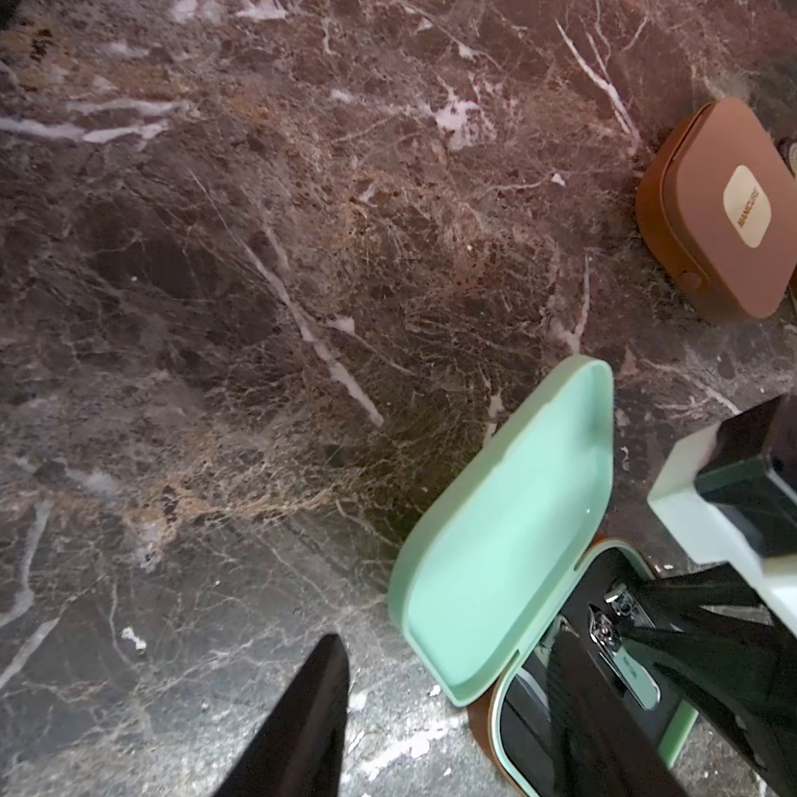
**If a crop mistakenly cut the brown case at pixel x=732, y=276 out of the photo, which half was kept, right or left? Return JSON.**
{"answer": "left"}

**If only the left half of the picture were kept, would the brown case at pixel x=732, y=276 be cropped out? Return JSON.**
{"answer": "yes"}

